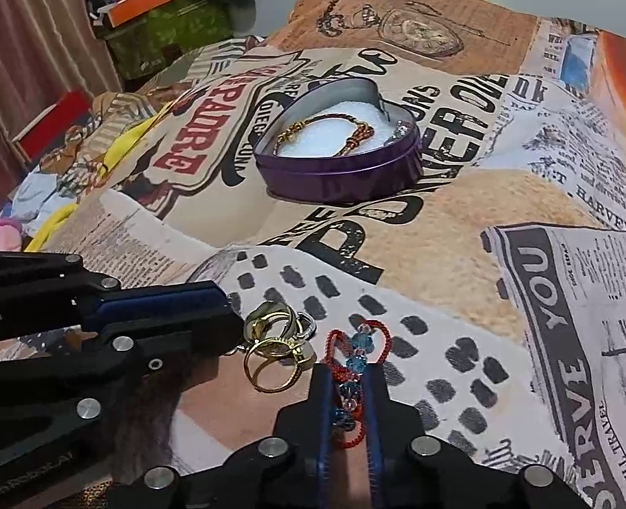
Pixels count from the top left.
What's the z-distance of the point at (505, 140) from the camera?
Its depth is about 23.1 cm.

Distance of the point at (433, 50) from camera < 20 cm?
no

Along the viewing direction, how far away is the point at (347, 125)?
Maybe 22.9 cm.

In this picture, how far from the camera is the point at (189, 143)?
Its depth is about 28.7 cm.

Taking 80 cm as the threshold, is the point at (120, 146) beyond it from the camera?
no

